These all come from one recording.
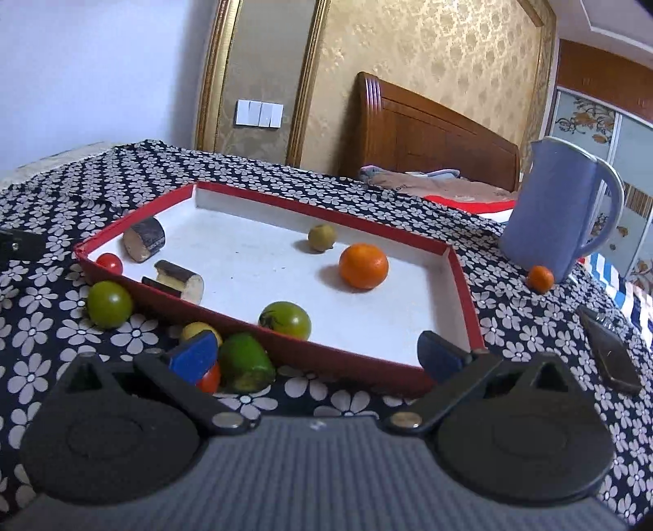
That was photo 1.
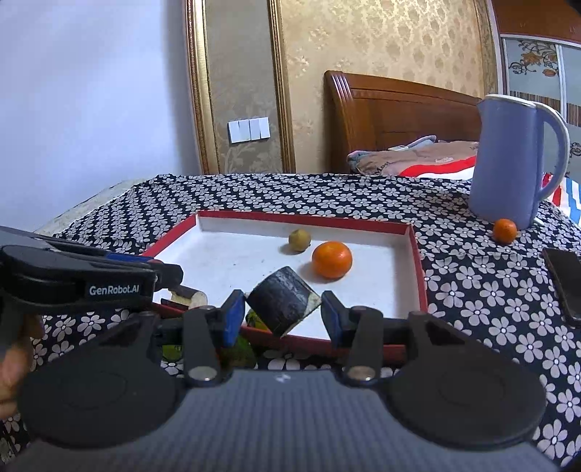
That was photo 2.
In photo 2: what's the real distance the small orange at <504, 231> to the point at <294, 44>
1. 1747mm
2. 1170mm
2
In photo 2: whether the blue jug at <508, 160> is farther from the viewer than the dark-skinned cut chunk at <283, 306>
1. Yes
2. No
1
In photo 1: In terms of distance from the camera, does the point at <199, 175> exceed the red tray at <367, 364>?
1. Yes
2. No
1
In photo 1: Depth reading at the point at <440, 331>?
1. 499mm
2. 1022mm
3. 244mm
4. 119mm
3
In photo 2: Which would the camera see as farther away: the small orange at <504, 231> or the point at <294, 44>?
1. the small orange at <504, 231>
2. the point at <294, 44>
2
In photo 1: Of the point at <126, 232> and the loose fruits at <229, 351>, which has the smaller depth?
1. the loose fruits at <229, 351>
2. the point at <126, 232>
1
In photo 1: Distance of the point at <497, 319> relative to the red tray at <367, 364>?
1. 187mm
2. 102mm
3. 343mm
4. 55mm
1
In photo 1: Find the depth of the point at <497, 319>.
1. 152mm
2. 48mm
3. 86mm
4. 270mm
4
